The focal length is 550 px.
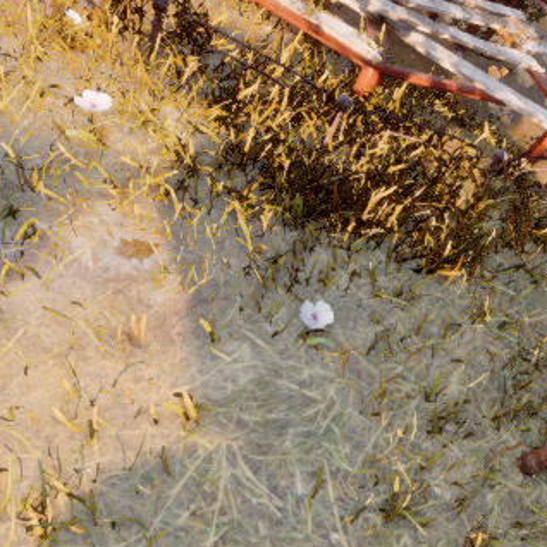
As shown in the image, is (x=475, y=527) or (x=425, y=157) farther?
(x=425, y=157)

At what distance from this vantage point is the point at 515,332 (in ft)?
16.0

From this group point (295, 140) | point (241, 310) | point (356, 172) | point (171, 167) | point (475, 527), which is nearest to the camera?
point (475, 527)

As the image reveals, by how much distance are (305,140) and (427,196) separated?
1.37 meters

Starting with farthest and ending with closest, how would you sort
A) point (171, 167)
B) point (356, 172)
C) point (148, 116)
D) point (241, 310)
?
point (356, 172) > point (148, 116) > point (171, 167) > point (241, 310)

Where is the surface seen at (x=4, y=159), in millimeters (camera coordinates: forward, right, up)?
(4833, -2076, 904)

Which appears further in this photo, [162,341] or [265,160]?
[265,160]

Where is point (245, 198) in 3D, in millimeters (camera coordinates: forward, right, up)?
(4883, -207, 643)

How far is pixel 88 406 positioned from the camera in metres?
3.64

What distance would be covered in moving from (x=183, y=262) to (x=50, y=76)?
260 cm

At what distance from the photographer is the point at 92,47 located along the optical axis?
6.00m

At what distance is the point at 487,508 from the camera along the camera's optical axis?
3.76 meters

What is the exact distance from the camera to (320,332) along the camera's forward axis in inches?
172

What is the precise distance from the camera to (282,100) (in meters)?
5.82

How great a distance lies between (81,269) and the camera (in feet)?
14.2

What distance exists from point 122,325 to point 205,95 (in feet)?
8.85

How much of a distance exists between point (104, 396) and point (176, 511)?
90 cm

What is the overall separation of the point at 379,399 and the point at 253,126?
302 centimetres

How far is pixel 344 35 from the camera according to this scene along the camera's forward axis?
20.7 ft

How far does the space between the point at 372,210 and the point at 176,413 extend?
2.86 m

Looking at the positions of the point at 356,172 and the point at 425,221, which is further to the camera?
the point at 356,172

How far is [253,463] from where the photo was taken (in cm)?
368

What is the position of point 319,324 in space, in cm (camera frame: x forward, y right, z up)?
(395, 35, -37)
